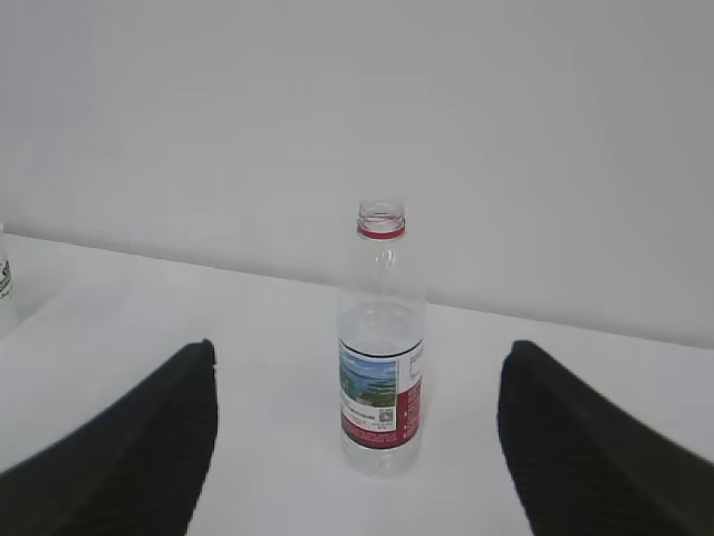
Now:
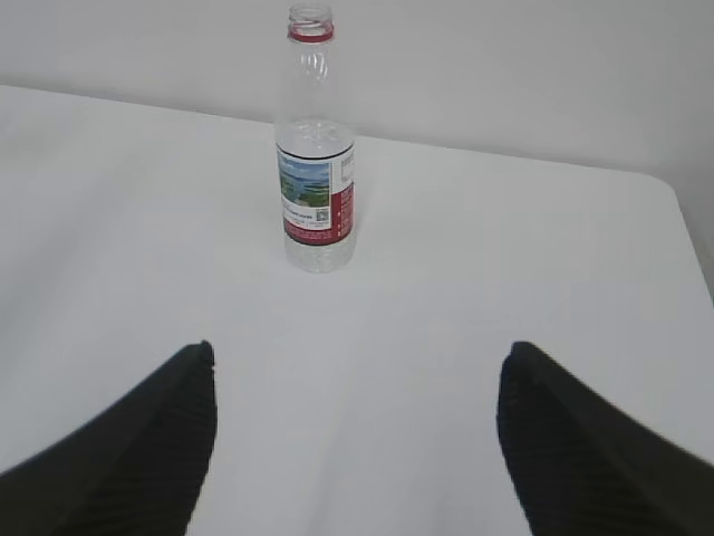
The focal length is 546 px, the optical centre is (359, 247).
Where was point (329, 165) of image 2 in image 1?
[396, 363]
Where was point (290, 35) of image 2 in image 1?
[360, 230]
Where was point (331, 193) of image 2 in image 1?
[398, 393]
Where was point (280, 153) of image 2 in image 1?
[342, 347]
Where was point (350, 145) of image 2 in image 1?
[420, 341]
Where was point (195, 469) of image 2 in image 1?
on the gripper
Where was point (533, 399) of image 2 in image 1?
on the gripper
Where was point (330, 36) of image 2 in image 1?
[402, 232]
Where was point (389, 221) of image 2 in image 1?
[459, 411]
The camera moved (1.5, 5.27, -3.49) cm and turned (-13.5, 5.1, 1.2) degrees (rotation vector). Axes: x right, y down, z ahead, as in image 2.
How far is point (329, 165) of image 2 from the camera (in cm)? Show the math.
In image 1: (396, 363)
Lens distortion: small
Without the rotation = (396, 363) rotated by (13.5, -5.1, -1.2) degrees = (348, 232)
Disparity in y = 232 - 165 = 67 px
Pixels from centre = 232 - 247 = -15 px
Depth = (focal length * move down - pixels from centre * move ahead) / disparity = (546 * 5.27 - (-15) * (-3.49)) / 67 = (2877.42 - 52.35) / 67 = 2825.07 / 67 = 42.2 cm
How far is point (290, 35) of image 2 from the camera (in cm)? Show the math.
In image 1: (360, 230)
Lens distortion: small
Without the rotation = (360, 230) rotated by (13.5, -5.1, -1.2) degrees = (308, 98)
Disparity in y = 98 - 35 = 63 px
Pixels from centre = 98 - 247 = -149 px
Depth = (focal length * move down - pixels from centre * move ahead) / disparity = (546 * 5.27 - (-149) * (-3.49)) / 63 = (2877.42 - 520.01) / 63 = 2357.41 / 63 = 37.4 cm
